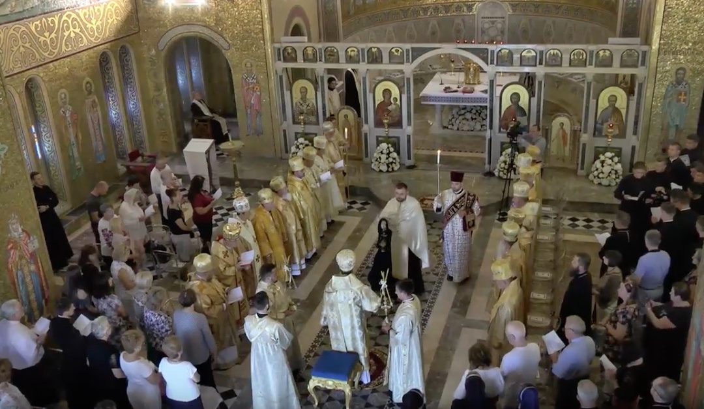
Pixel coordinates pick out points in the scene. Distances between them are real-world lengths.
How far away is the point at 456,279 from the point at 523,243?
6.20ft

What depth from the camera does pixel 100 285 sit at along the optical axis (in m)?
7.22

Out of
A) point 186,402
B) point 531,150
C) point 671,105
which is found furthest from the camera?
point 671,105

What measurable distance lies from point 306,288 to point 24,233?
374 cm

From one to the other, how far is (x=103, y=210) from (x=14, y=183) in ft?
5.34

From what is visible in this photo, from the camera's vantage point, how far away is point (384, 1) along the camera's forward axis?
19.0 m

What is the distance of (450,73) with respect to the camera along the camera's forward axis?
672 inches

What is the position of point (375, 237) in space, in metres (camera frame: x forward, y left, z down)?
(11.38, -0.38, 0.54)

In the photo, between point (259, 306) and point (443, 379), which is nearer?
point (259, 306)

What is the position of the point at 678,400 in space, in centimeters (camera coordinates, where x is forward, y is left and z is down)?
(614, -287, 172)

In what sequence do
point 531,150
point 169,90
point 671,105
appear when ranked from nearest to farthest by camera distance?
point 531,150, point 671,105, point 169,90

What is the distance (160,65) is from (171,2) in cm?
134

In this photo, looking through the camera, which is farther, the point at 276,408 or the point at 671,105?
the point at 671,105

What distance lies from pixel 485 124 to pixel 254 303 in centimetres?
1082

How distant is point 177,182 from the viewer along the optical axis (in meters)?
10.8

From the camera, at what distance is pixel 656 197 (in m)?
9.34

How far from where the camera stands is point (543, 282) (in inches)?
353

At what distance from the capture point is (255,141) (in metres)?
14.9

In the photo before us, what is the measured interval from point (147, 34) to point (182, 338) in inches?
368

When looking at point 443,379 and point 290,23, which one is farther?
point 290,23

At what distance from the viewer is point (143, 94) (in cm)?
1488

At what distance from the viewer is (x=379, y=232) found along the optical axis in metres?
8.81

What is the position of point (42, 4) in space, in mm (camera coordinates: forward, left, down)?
(11531, 5097, -3303)
